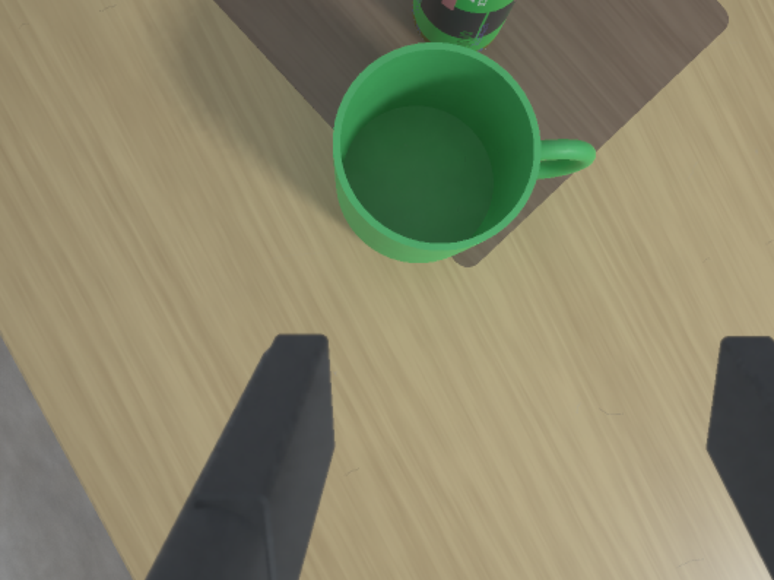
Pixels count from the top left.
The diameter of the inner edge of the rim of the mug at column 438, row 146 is 3.5 inches.
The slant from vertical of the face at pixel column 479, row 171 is 90 deg.
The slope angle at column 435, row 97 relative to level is 90 deg.
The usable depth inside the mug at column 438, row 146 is 3.9 inches.
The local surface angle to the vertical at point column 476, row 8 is 0 deg.
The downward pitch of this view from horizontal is 87 deg.
